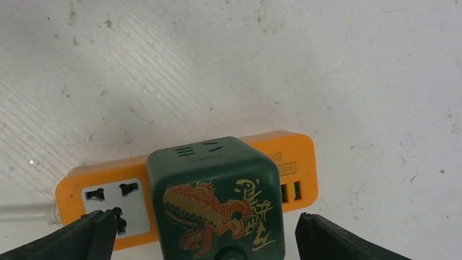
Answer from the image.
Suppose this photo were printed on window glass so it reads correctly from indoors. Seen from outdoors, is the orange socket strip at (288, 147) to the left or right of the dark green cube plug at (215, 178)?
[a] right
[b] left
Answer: b
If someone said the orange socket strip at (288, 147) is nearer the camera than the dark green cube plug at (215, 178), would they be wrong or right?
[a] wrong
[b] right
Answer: a
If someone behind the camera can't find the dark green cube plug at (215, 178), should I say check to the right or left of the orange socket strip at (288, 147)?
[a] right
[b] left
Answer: b
